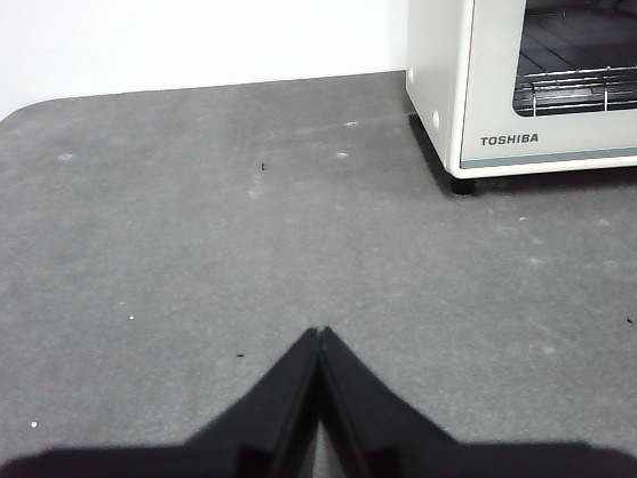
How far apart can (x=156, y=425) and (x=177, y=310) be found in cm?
8.3

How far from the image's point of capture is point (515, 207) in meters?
0.393

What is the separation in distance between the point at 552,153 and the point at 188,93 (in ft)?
1.542

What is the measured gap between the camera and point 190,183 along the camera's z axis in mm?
461

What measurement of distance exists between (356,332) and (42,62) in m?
0.594

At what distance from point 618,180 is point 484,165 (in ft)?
0.408

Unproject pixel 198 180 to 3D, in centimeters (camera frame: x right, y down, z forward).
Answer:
(-10.7, -5.3, 46.4)

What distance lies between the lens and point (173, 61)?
669mm

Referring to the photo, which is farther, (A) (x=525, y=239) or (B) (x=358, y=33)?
(B) (x=358, y=33)

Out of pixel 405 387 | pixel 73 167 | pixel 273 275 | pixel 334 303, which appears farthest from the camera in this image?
pixel 73 167

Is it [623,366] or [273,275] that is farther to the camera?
[273,275]

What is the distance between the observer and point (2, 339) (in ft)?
1.009

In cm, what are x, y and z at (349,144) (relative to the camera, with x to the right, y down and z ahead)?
(3.0, -9.2, 50.8)

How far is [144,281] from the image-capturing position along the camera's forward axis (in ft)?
1.132

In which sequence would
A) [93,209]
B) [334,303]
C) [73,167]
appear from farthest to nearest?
1. [73,167]
2. [93,209]
3. [334,303]

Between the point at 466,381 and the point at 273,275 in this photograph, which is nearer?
the point at 466,381

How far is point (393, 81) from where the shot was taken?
657 mm

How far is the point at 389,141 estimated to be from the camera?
20.04 inches

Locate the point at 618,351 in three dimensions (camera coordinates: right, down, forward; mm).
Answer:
(155, 58, 270)

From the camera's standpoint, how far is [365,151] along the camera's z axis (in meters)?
0.492

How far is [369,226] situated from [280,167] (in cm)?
13.1

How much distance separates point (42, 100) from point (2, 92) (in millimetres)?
50

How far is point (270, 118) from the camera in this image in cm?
58.4
